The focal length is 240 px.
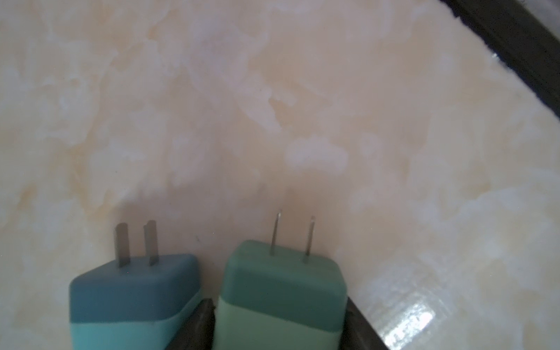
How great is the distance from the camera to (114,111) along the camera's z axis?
0.110 meters

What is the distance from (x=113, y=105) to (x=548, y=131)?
0.605ft

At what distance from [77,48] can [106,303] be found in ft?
0.370

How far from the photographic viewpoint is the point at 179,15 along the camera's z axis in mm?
109

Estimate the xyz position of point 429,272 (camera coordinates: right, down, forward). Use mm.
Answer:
(60, 36, 96)

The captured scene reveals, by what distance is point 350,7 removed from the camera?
0.333 feet

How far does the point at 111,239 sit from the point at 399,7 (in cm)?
16.0

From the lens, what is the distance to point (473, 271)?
3.72 inches

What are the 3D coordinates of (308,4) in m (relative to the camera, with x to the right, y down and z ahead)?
(0.012, -0.070, 0.103)

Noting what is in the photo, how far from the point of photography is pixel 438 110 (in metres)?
0.097

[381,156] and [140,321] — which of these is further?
[381,156]

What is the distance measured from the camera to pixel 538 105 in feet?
0.309

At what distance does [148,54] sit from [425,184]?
0.440ft

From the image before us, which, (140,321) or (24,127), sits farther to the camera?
(24,127)

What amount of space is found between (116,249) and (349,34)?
0.454 ft

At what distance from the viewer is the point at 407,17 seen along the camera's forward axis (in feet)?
0.326

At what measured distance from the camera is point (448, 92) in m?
0.097

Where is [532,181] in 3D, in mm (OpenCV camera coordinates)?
(97, 3, 93)

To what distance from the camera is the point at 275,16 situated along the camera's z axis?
0.342 feet

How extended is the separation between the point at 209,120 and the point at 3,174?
112mm

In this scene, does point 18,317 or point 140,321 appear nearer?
point 140,321
